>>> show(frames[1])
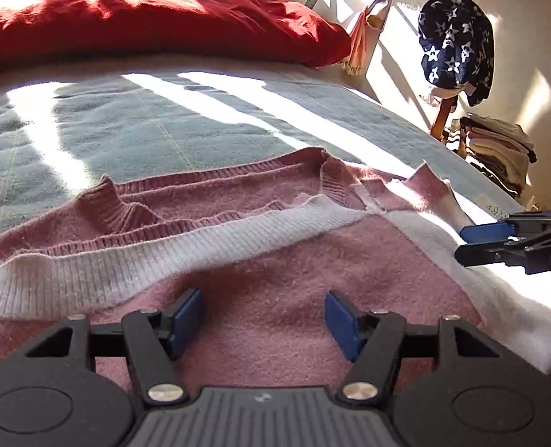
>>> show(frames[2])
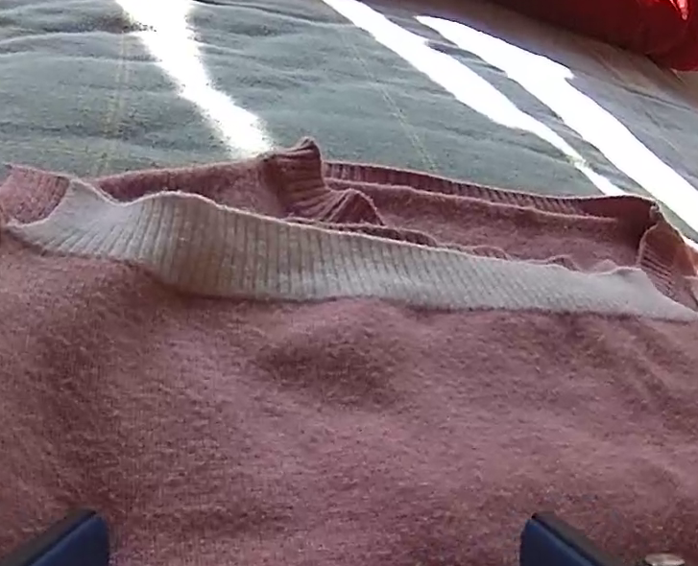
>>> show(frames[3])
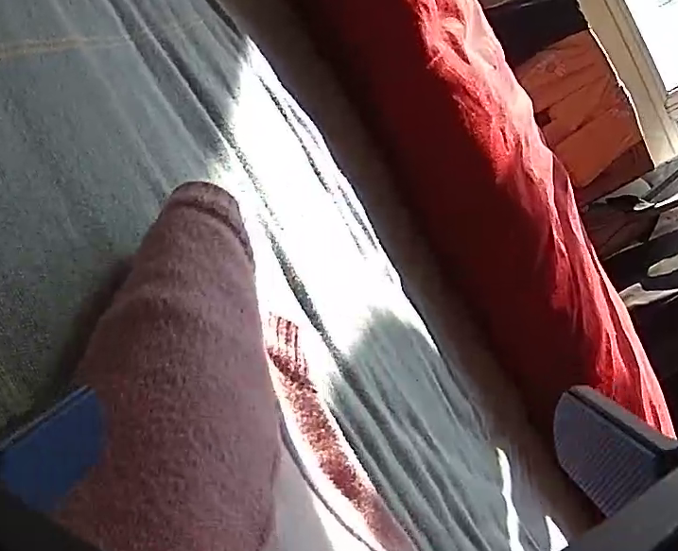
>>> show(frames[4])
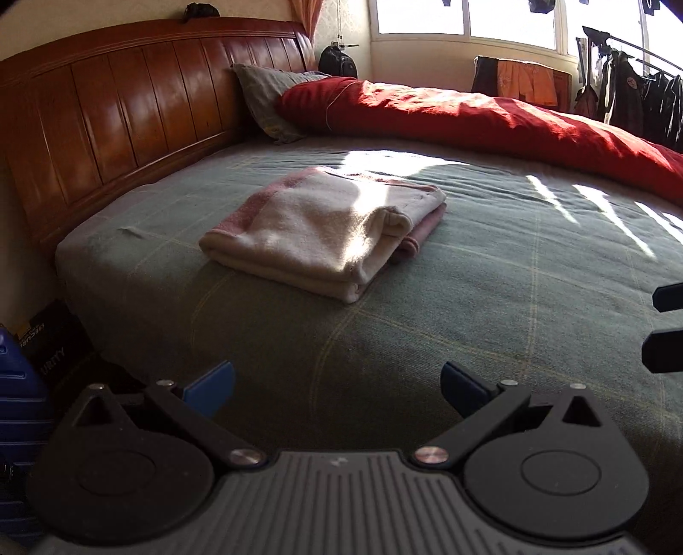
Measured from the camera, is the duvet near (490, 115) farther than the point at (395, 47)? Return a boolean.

False

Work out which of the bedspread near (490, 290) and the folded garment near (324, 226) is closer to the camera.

The bedspread.

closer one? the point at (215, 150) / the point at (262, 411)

The point at (262, 411).

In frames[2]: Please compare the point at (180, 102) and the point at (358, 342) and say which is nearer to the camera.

The point at (358, 342).

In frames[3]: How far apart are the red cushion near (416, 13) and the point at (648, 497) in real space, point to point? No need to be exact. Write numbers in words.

Sixty-three centimetres.

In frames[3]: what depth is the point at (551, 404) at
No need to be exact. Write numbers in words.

Seventy-nine centimetres.

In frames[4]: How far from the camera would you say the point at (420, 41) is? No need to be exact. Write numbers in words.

One hundred eighty-nine centimetres.

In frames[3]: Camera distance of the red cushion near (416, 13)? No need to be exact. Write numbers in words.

Sixty-four centimetres.

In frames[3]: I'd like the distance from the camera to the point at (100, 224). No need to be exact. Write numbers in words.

Twenty-six centimetres.

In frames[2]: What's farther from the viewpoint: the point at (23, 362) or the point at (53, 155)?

The point at (53, 155).

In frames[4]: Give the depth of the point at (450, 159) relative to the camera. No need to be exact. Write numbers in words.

Sixty-nine centimetres.

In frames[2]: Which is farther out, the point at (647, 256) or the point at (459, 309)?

The point at (647, 256).

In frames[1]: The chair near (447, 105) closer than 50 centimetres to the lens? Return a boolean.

False

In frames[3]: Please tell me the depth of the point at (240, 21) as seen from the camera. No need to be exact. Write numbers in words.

Fifty centimetres.

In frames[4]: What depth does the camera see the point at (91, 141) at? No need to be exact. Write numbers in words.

Fifty-eight centimetres.

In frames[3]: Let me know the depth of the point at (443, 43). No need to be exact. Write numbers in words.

Sixty-seven centimetres.

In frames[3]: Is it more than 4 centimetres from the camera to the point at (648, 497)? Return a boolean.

True

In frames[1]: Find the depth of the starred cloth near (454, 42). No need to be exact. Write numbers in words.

Eighty-four centimetres.

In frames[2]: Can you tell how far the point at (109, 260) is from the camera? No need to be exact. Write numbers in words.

Twenty-one centimetres.

